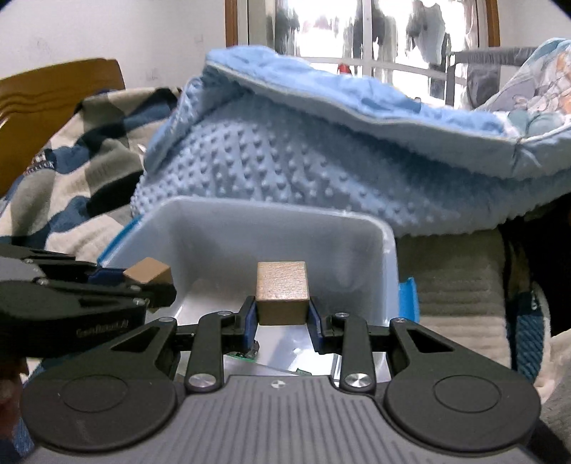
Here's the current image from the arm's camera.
- sensor-to-pixel <337, 237> distance (cm): 28.2
- pixel <249, 251> z-depth (cm): 33.1
- pixel <366, 263> z distance from camera (cm): 27.9
- pixel <355, 19> depth from viewpoint (cm): 194.4
